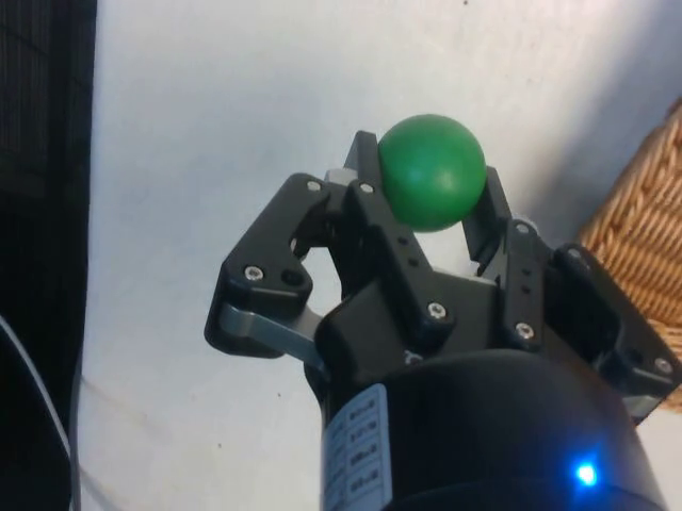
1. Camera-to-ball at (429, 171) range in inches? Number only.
8.2
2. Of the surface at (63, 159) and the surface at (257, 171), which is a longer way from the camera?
surface at (63, 159)
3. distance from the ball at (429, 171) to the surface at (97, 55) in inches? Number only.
9.7
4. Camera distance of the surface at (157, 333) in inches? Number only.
19.3
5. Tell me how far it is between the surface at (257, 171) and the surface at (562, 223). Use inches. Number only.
7.6
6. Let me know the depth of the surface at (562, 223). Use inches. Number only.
16.1
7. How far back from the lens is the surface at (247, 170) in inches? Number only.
15.9
